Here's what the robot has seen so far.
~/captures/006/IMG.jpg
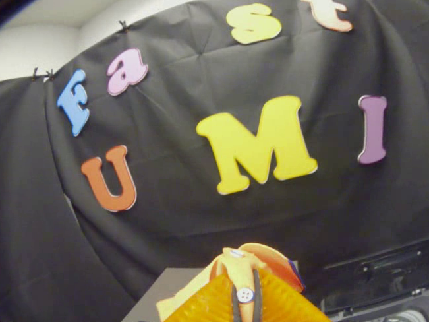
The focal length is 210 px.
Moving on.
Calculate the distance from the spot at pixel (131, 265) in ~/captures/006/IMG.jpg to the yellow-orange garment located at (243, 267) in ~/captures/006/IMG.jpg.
1025 mm
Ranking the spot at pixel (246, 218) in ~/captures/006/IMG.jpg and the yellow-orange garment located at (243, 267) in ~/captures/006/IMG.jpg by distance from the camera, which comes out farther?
The spot at pixel (246, 218) in ~/captures/006/IMG.jpg
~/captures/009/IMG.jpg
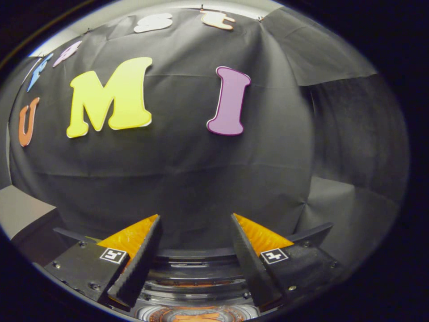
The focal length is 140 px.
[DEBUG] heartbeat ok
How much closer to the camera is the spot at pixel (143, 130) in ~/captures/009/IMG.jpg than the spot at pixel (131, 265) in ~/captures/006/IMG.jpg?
500 mm
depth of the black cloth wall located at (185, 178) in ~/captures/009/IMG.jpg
472 mm
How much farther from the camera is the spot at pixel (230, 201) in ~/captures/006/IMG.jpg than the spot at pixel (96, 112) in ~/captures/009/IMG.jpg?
402 mm
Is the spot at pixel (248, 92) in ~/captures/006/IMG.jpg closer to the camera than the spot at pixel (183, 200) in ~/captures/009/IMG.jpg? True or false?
False
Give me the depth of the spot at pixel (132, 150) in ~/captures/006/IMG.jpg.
761 mm
